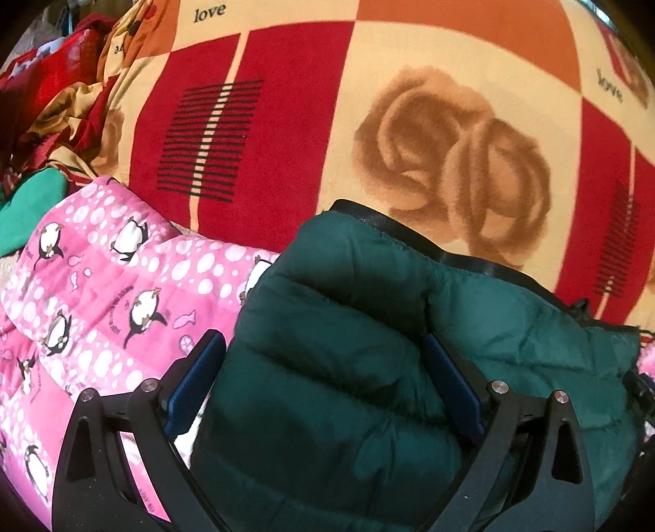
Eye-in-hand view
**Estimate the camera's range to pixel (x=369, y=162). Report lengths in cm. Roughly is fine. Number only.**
20

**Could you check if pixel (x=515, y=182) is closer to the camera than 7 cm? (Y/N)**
N

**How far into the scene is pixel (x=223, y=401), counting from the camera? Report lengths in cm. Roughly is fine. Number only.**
8

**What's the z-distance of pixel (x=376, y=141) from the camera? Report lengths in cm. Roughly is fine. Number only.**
19

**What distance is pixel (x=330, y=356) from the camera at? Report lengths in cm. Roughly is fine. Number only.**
10

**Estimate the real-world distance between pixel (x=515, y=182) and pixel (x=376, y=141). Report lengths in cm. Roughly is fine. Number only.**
13

